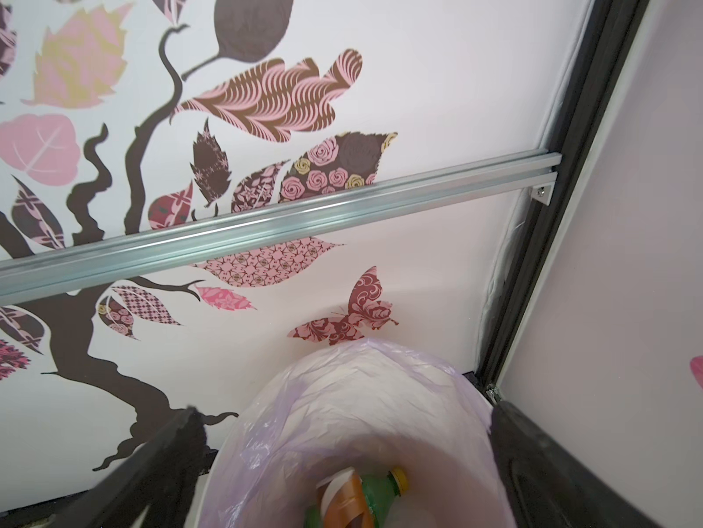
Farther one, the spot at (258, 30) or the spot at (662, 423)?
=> From the camera's viewpoint, the farther of the spot at (258, 30) and the spot at (662, 423) is the spot at (662, 423).
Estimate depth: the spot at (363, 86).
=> The spot at (363, 86) sits 0.276 meters from the camera.
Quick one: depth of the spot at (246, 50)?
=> Looking through the camera, the spot at (246, 50) is about 0.236 meters away.
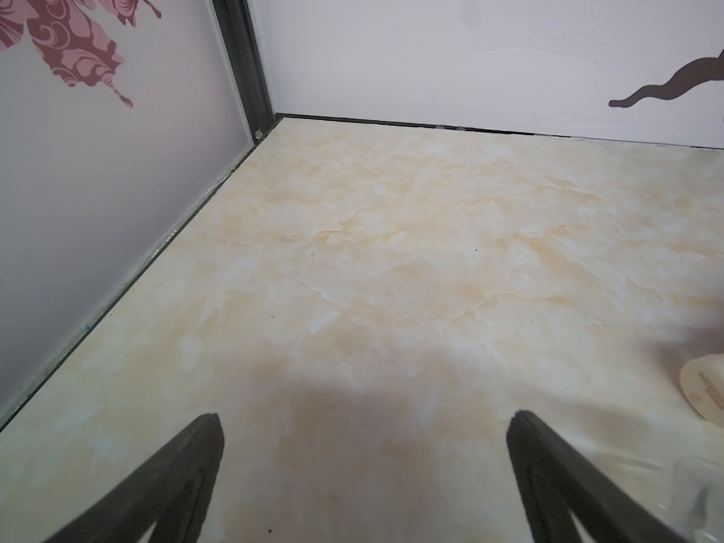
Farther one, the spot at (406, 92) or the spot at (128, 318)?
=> From the camera's viewpoint, the farther of the spot at (406, 92) and the spot at (128, 318) is the spot at (406, 92).
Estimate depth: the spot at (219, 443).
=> The spot at (219, 443) sits 0.099 meters from the camera.
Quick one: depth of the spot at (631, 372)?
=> Looking through the camera, the spot at (631, 372) is about 0.179 meters away.
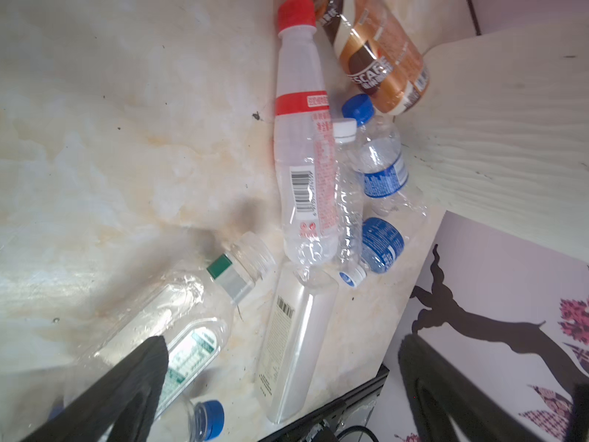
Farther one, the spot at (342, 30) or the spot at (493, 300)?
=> From the camera's viewpoint, the farther of the spot at (342, 30) and the spot at (493, 300) is the spot at (493, 300).
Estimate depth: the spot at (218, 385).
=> The spot at (218, 385) sits 0.296 meters from the camera.
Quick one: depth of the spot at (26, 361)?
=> Looking through the camera, the spot at (26, 361) is about 0.162 meters away.
